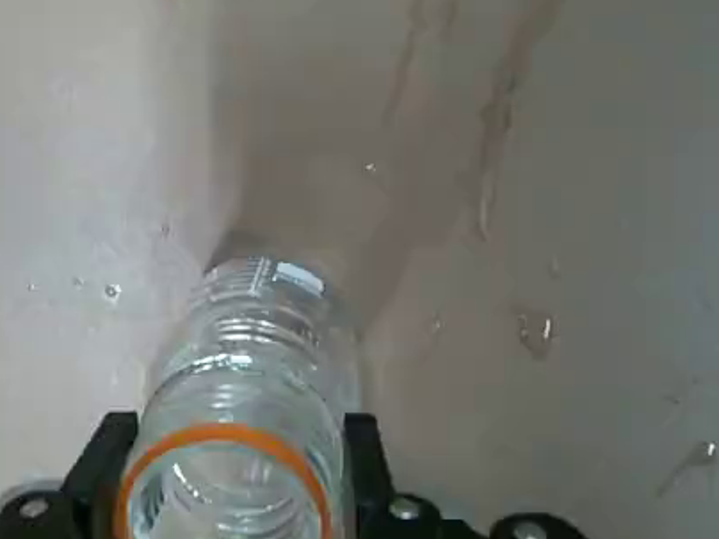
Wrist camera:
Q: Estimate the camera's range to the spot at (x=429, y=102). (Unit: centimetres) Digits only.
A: 20.8
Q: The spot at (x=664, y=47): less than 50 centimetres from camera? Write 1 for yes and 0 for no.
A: 1
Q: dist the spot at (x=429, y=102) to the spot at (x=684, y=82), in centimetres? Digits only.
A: 7.4
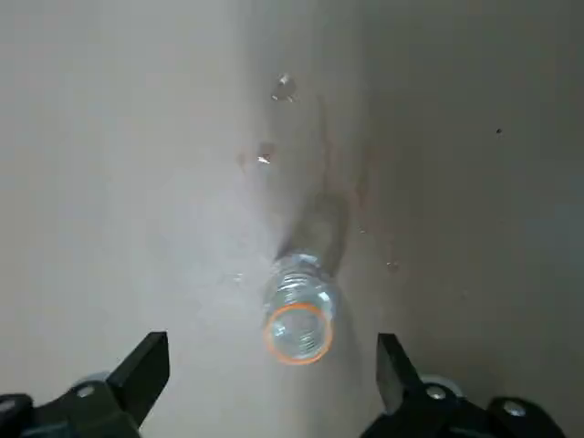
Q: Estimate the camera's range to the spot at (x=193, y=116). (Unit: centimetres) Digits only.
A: 29.8
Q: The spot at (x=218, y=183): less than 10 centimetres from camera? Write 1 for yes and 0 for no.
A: 0
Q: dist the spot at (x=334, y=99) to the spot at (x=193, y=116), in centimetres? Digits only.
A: 11.8
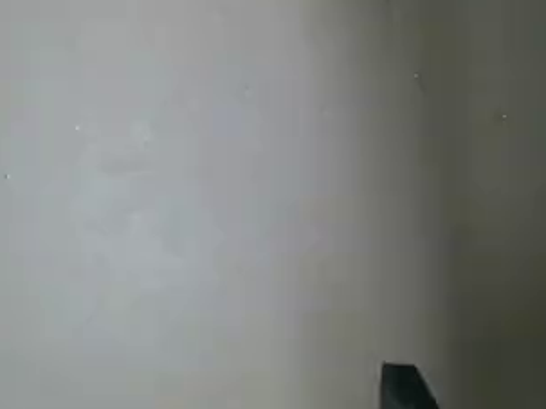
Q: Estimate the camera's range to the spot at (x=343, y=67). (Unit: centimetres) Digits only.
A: 55.9
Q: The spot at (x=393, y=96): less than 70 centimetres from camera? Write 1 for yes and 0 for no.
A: 1
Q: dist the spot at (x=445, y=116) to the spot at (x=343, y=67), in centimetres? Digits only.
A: 9.3
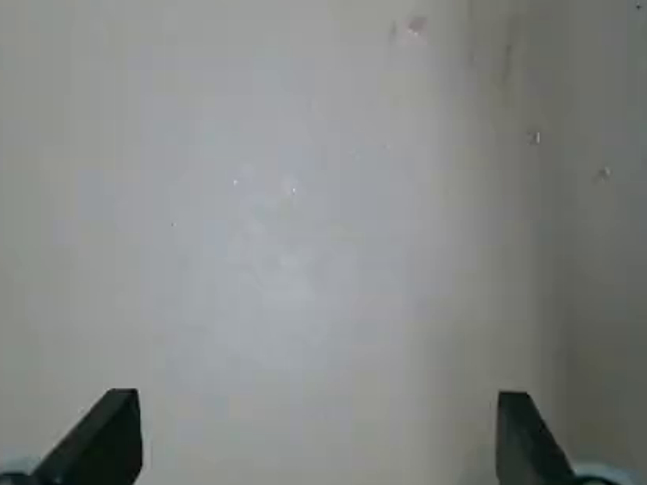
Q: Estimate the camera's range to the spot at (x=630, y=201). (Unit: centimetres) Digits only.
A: 54.6
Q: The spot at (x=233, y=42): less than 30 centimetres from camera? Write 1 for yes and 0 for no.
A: 0
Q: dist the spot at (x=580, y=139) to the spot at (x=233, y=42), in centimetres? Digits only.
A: 32.8
